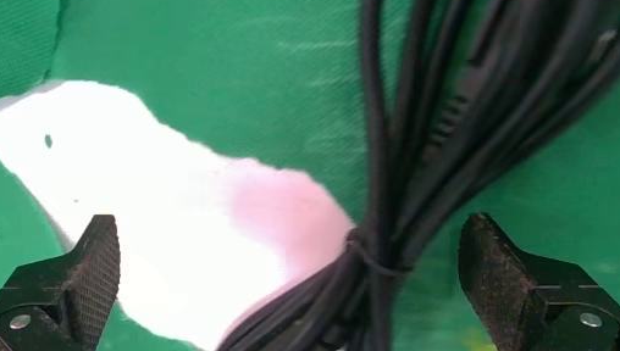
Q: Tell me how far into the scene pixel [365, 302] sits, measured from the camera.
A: 6.3 inches
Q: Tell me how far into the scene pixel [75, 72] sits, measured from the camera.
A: 6.8 inches
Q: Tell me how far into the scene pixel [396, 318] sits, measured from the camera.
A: 7.0 inches
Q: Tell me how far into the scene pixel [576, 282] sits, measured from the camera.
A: 4.9 inches
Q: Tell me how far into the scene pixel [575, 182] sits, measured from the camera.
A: 6.3 inches
